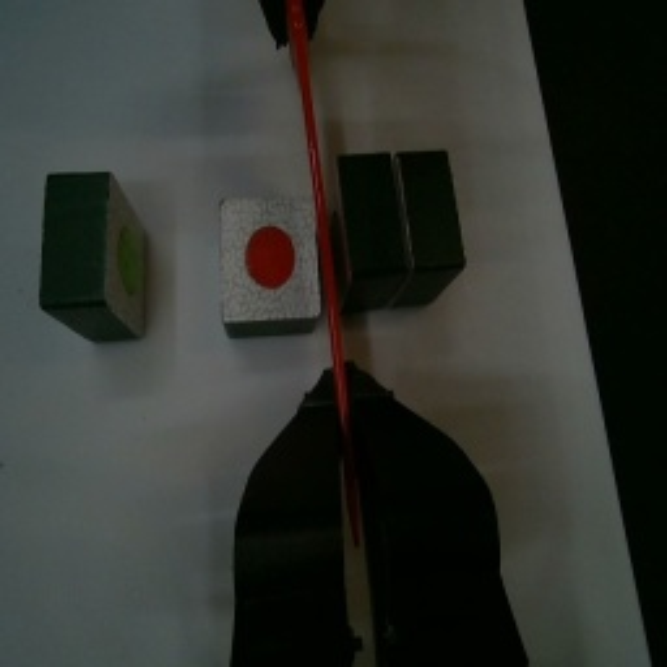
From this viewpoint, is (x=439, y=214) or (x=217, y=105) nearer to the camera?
(x=439, y=214)

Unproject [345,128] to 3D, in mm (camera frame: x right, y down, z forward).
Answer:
(5, -67, 169)

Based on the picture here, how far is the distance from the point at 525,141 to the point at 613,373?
8.4 centimetres

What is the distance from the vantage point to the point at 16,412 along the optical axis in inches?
5.50

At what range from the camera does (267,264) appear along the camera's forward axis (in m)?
0.133

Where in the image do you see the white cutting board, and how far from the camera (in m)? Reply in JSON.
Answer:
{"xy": [157, 446], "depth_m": 0.144}

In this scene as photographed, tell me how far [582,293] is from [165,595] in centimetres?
18.8

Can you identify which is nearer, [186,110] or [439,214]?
[439,214]

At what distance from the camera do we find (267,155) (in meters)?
0.164

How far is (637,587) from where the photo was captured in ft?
0.515

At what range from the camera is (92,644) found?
0.133 metres

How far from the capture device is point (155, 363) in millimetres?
147

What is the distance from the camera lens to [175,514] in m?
0.142

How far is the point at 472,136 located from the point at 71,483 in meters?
0.189

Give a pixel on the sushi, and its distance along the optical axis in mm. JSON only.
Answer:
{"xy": [272, 264], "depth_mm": 133}

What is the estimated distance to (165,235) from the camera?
0.507 feet

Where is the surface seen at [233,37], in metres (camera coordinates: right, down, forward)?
(-0.043, -0.097, 0.169)

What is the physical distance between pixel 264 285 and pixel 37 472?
0.307 feet

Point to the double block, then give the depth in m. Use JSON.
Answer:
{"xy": [394, 222], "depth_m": 0.128}
